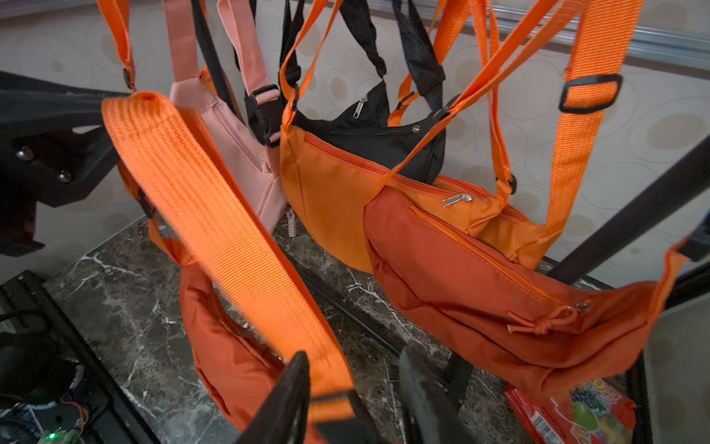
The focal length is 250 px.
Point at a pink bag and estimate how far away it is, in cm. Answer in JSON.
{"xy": [250, 159], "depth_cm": 43.6}
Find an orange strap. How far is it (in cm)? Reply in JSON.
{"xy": [200, 201], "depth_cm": 14.2}
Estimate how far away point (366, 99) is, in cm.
36.1
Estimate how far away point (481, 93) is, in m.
0.18
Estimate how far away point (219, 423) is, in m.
0.41
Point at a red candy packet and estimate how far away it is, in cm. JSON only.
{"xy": [588, 417], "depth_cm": 39.1}
